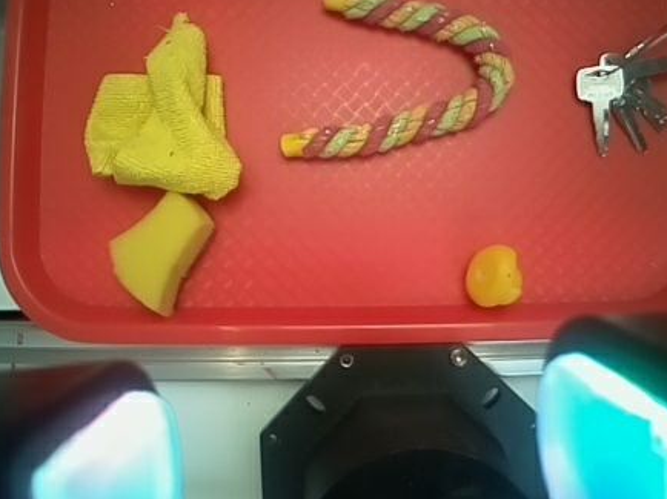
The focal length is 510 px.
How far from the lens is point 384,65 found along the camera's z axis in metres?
0.28

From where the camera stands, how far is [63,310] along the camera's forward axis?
28.0cm

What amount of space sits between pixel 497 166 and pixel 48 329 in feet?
0.86

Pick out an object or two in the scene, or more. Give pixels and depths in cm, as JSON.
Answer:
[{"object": "yellow duck", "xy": [494, 278], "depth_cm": 25.6}]

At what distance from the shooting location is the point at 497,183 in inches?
11.00

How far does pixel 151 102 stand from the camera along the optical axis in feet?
0.90

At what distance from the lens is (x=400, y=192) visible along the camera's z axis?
0.28 metres

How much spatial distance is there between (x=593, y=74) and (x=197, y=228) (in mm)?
236

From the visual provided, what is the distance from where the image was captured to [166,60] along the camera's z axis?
26.2 centimetres

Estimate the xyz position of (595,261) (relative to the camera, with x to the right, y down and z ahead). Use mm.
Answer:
(148, 8, 277)

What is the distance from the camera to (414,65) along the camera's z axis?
0.922 ft

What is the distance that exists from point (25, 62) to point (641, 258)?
370mm

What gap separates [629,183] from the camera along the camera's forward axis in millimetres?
277

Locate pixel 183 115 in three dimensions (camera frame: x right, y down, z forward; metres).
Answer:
(-0.075, -0.067, 0.253)

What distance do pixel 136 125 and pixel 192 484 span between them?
0.20 m
